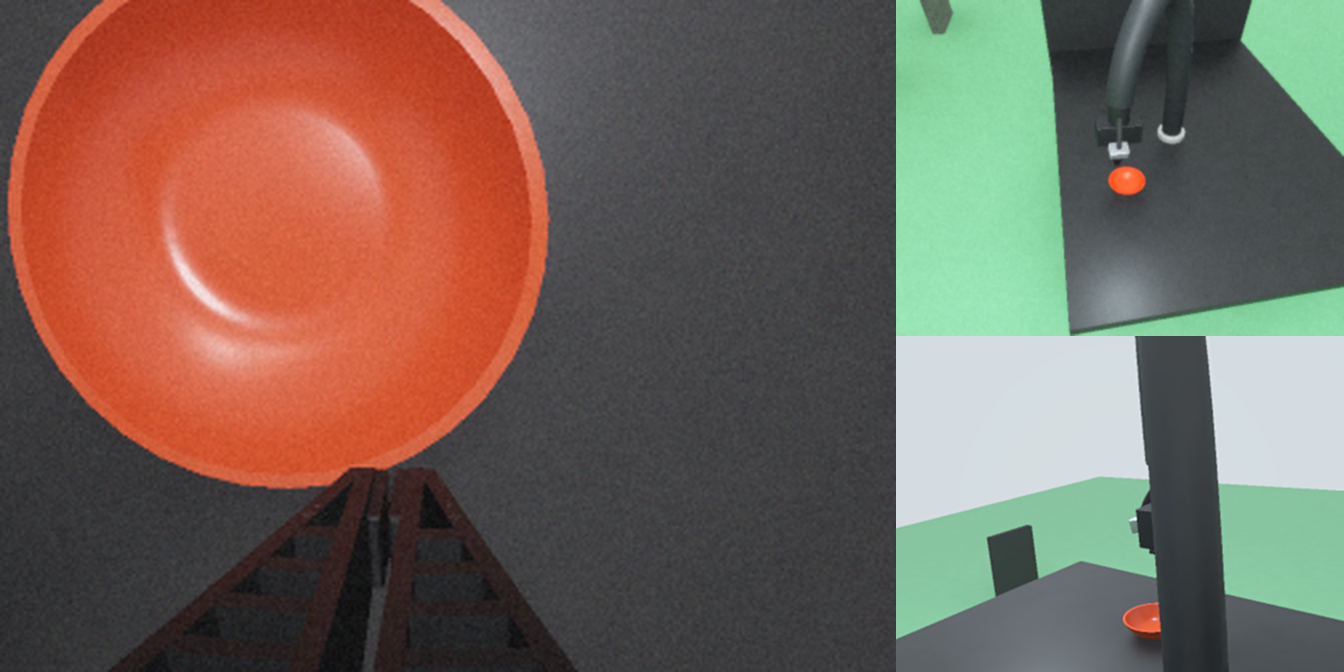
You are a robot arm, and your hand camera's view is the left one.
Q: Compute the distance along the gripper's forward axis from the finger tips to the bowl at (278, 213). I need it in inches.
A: 2.2
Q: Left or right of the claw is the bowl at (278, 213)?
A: left
